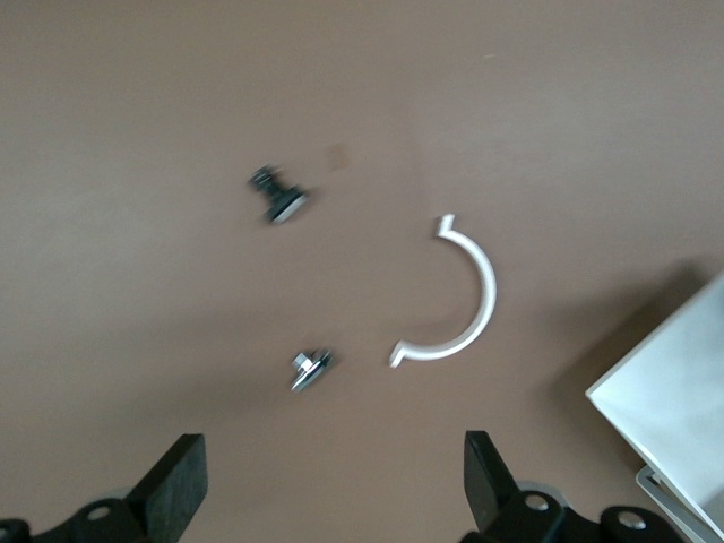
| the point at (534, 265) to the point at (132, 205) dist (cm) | 49.3 |
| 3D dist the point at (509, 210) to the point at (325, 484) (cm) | 42.1 |
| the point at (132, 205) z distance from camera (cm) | 52.3 |
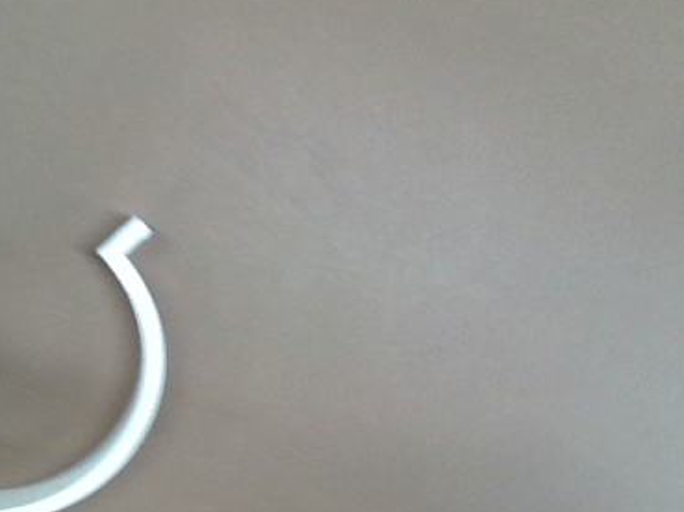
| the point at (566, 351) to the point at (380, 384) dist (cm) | 12.3 |
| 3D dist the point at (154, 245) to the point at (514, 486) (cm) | 26.6 |
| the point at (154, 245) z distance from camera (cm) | 36.3 |
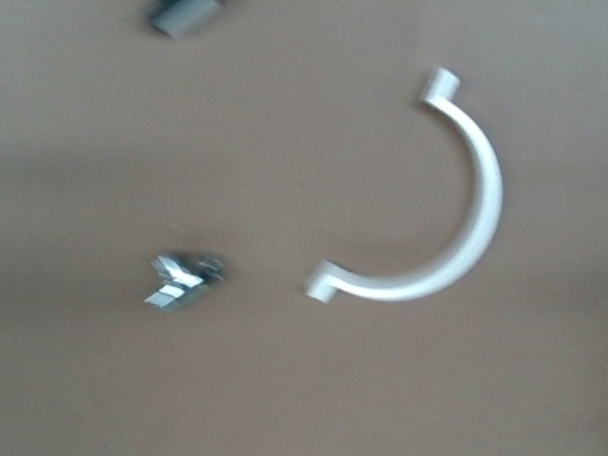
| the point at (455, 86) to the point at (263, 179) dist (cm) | 15.6 |
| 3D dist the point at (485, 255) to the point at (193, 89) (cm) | 25.7 |
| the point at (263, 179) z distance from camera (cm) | 46.6 |
